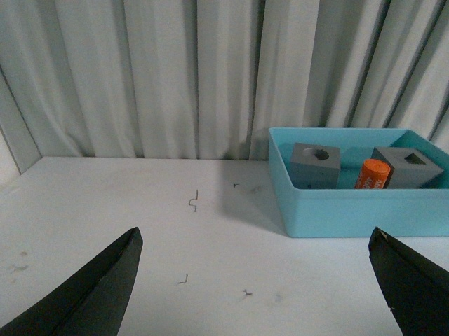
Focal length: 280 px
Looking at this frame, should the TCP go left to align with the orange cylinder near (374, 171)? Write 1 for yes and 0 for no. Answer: 0
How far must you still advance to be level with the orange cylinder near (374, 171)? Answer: 31.8 cm
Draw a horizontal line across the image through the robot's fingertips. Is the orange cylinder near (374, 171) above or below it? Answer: above
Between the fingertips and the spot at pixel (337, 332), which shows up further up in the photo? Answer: the fingertips
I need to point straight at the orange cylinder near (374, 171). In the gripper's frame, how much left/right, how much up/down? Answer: right by 23.9 cm; down by 15.9 cm
